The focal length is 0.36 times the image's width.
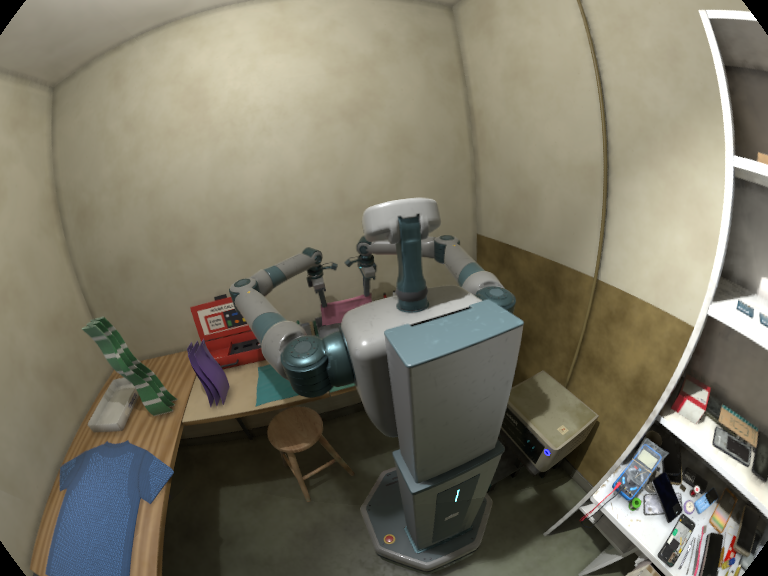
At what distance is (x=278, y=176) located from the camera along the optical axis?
1.158 metres

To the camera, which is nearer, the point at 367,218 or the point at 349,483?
the point at 367,218

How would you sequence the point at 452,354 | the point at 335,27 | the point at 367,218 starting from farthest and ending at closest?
the point at 335,27, the point at 367,218, the point at 452,354

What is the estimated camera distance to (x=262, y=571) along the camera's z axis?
2.467ft

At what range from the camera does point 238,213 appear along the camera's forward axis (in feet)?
3.783

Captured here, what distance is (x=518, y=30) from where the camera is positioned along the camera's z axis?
0.759 m

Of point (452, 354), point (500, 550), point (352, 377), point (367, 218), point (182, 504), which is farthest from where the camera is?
point (182, 504)

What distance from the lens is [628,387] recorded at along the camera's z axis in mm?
757

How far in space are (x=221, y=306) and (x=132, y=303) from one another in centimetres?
58.3

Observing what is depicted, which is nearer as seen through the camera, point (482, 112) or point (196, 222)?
point (196, 222)

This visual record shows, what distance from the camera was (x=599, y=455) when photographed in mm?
884

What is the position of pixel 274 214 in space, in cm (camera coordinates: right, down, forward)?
(-52.1, -34.9, 121.6)

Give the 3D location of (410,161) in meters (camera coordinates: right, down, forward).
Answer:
(0.138, -0.658, 1.335)

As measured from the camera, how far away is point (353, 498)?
1204mm

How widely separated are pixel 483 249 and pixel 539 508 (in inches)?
60.52

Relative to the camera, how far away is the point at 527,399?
1.061m

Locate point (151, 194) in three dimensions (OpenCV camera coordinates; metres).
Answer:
(-1.123, -0.452, 0.952)

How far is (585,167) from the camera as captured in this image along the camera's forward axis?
0.794m

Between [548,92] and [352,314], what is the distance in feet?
3.843

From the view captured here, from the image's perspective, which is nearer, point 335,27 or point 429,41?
point 335,27

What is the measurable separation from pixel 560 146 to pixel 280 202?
1270 mm

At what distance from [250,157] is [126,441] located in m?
1.363

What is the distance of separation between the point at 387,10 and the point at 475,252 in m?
1.562
